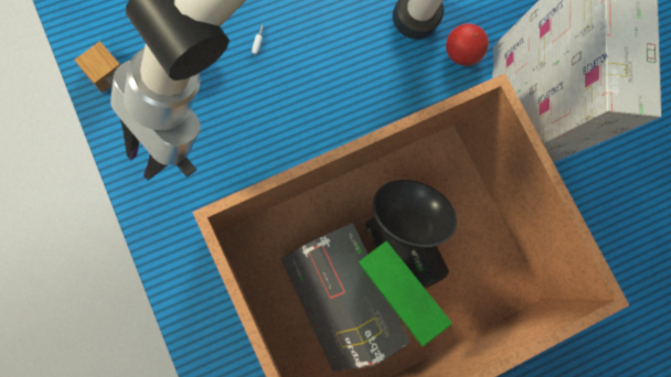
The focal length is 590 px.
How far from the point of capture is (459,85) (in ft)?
2.905

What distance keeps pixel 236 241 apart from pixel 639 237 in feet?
1.915

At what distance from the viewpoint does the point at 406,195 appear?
764 millimetres

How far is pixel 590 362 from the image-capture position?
0.841 m

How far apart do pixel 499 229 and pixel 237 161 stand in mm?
384

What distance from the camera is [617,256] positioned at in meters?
0.874

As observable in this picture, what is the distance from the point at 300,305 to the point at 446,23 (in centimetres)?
47.4

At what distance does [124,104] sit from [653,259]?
0.764 meters

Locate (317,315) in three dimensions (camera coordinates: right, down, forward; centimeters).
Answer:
(-2.4, 16.2, 74.8)

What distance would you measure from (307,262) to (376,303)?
0.098 meters

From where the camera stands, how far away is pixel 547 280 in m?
0.809

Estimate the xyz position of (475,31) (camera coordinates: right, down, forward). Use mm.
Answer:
(196, -223, 844)

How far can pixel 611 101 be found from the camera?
1.946ft

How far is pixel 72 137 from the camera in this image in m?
1.434

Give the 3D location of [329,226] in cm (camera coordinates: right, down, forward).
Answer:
(-0.9, 5.3, 81.8)

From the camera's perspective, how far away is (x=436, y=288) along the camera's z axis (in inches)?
32.48

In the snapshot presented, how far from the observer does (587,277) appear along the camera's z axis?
2.343 ft
